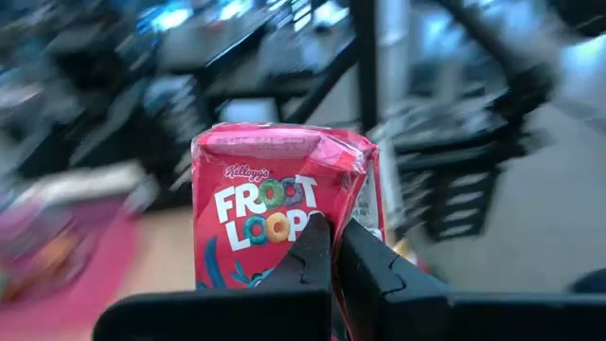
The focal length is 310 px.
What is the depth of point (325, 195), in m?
0.105
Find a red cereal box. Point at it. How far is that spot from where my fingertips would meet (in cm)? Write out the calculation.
Where the fingertips would meet: at (333, 227), depth ≈ 11.0 cm
Red cereal box: at (278, 171), depth ≈ 11.0 cm
Ahead = object depth − fingertip depth = 11.0 − 11.0 = 0.0 cm
Right of the fingertips ≈ -2.0 cm
Down from the fingertips ≈ -2.0 cm
Distance = √(ahead² + right² + down²) = √(0.0² + (-2.0)² + (-2.0)²) = 2.8 cm
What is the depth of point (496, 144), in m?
0.525
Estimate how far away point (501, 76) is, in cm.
47.1
